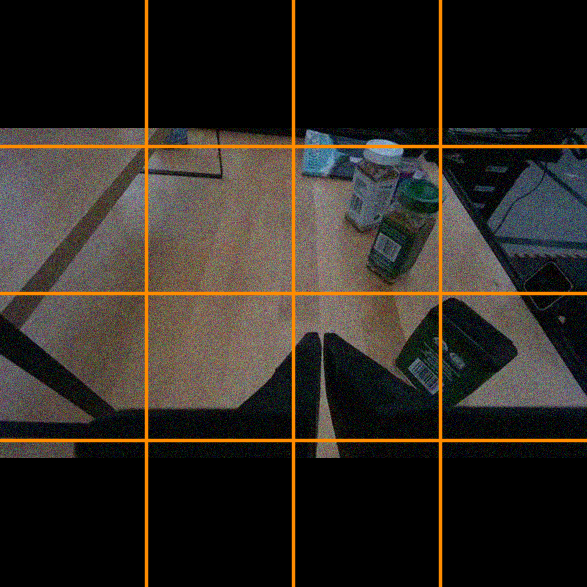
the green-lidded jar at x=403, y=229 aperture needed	5.1 cm.
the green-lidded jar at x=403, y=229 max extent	11.0 cm.
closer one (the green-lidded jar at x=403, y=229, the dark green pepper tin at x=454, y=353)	The dark green pepper tin.
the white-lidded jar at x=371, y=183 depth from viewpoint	36.0 cm.
